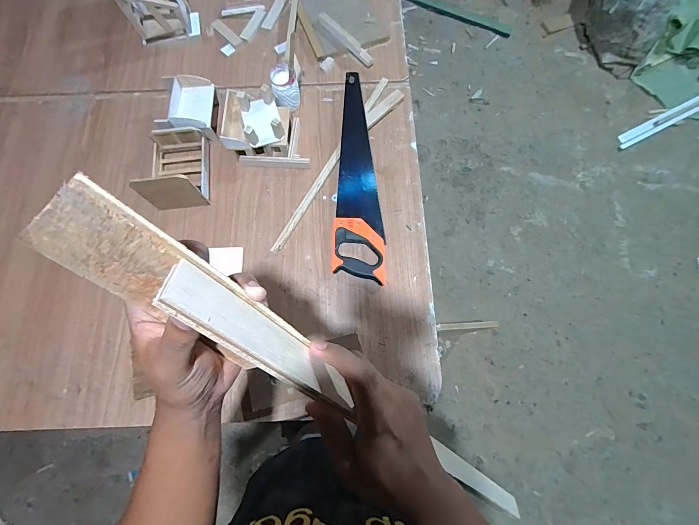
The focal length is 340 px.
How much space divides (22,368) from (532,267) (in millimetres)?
1710

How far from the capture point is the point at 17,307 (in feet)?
2.315

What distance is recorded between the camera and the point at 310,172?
2.624 ft

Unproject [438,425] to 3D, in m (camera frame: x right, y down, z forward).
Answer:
(0.341, 0.624, 1.306)

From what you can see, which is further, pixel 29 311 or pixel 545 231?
pixel 545 231

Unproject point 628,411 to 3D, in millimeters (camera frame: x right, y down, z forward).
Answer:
(1093, 583, 1340)

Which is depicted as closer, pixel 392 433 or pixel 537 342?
pixel 392 433

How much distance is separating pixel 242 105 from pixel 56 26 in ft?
2.227

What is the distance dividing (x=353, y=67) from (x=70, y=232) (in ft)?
2.821

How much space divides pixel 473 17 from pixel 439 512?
235.7 centimetres

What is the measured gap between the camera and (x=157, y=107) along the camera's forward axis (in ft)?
2.831

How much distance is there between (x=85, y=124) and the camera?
2.719 ft

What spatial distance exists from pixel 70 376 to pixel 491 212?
1576mm

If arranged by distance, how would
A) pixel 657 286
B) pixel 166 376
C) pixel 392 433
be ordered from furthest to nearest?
pixel 657 286
pixel 392 433
pixel 166 376

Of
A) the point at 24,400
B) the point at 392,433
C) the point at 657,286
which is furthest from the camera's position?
the point at 657,286

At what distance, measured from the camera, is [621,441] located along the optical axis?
4.322 feet

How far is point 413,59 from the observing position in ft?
5.859

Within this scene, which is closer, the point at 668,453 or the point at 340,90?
the point at 340,90

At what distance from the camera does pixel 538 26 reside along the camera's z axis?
6.104 feet

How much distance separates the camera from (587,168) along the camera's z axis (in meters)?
1.617

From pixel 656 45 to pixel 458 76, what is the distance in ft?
3.285

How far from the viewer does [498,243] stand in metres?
1.529

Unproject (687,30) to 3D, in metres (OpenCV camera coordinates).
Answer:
(1.738, -1.195, 1.725)
